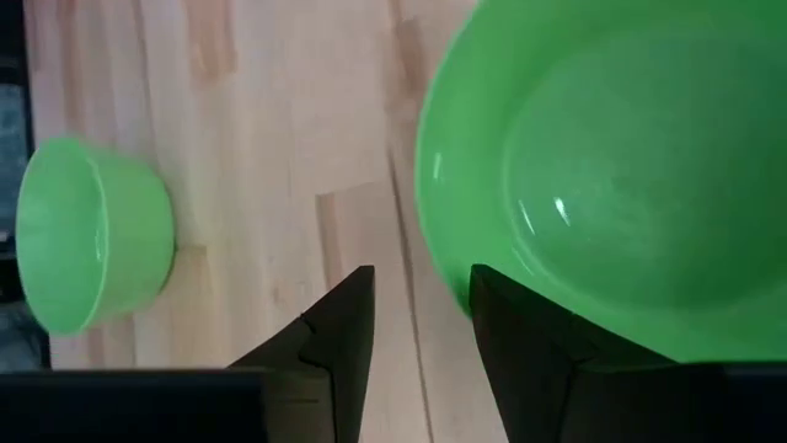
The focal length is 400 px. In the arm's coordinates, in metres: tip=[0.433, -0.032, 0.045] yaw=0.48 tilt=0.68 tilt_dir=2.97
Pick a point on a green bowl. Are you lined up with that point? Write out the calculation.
Green bowl: at (616, 172)
Going straight down, the gripper lands at: (454, 282)
Offset right in the picture ≈ 0.043 m
Offset up in the picture ≈ 0.034 m
Picture right, in the arm's axes = (cos(yaw), sin(yaw)) = (cos(0.48), sin(0.48)) = (0.887, 0.462)
Picture up, in the arm's axes = (-sin(yaw), cos(yaw)) = (-0.462, 0.887)
Move = offset right × picture right + offset up × picture up = 0.043 × (0.887, 0.462) + 0.034 × (-0.462, 0.887) = (0.022, 0.050) m
Target = tip + move = (0.433, -0.032) + (0.022, 0.050) = (0.455, 0.018) m
Length of the move = √(0.022² + 0.050²) = 0.055 m
Lined up (within 0.02 m)? 0.055 ≥ 0.02, so no
